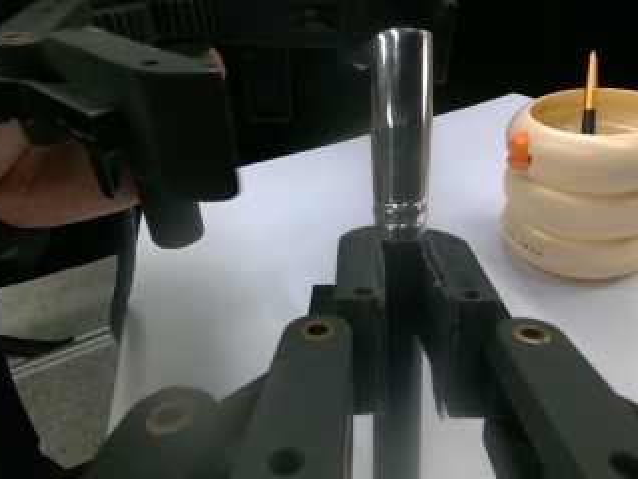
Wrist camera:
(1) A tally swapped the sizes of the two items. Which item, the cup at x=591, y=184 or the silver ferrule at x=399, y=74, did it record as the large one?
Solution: the silver ferrule
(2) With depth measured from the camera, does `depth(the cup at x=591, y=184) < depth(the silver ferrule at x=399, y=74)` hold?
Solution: no
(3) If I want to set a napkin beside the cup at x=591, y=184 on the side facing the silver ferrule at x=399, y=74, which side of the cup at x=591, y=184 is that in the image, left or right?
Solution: left
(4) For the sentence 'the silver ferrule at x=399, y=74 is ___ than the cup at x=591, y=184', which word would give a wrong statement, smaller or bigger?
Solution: bigger
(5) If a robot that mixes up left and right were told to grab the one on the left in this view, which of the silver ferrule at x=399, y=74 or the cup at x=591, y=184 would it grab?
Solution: the cup
